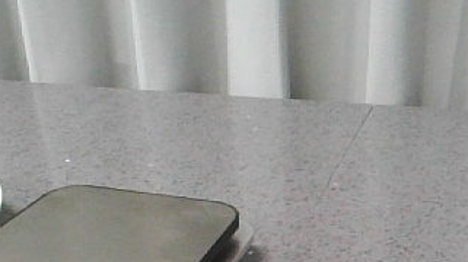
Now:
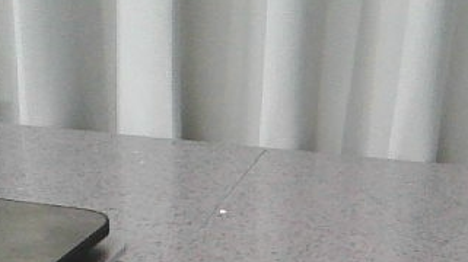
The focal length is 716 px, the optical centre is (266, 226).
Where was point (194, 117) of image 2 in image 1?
[301, 71]
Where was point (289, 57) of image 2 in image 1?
[395, 14]
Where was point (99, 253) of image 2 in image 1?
[233, 245]
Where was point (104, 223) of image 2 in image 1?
[234, 217]
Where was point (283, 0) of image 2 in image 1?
out of view
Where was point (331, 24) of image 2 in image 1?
out of view
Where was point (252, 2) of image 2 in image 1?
out of view
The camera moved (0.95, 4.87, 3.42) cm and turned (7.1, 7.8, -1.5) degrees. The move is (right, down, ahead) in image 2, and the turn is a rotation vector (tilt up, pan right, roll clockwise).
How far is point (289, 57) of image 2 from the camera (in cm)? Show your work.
Same point in image 1: (395, 14)
Lens distortion: small
Corrected for the turn = (395, 14) rotated by (-7.1, -7.8, 1.5) degrees = (298, 112)
Shift in y = 112 - 57 = 55 px
Pixels from centre = 112 - 226 = -114 px
Depth = (focal length * move down - pixels from centre * move ahead) / shift = (716 * 4.87 - (-114) * 3.42) / 55 = (3486.92 - (-389.88)) / 55 = 3876.8 / 55 = 70.5 cm
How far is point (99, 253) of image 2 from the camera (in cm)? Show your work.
Same point in image 1: (233, 245)
Lens distortion: small
Corrected for the turn = (233, 245) rotated by (-7.1, -7.8, 1.5) degrees = (131, 333)
Shift in y = 333 - 253 = 80 px
Pixels from centre = 333 - 226 = 107 px
Depth = (focal length * move down - pixels from centre * move ahead) / shift = (716 * 4.87 - 107 * 3.42) / 80 = (3486.92 - 365.94) / 80 = 3120.98 / 80 = 39.0 cm
